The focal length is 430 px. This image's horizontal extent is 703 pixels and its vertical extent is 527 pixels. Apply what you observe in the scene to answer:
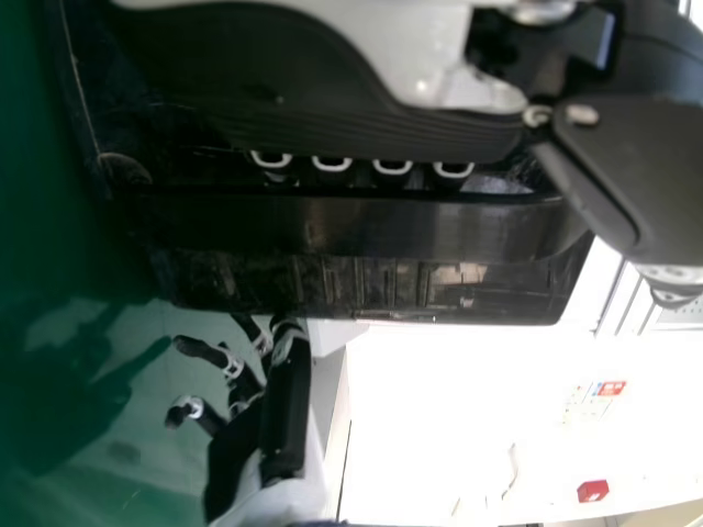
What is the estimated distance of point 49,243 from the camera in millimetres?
159

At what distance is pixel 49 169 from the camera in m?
0.154

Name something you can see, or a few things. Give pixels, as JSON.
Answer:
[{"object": "raised strip", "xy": [330, 225]}]

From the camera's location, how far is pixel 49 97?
0.483 ft

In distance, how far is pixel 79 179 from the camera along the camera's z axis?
6.78 inches

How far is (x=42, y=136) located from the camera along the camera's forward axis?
0.147m

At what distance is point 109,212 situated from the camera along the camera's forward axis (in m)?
0.195

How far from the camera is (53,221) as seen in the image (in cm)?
15.9

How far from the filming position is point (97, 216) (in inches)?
7.34
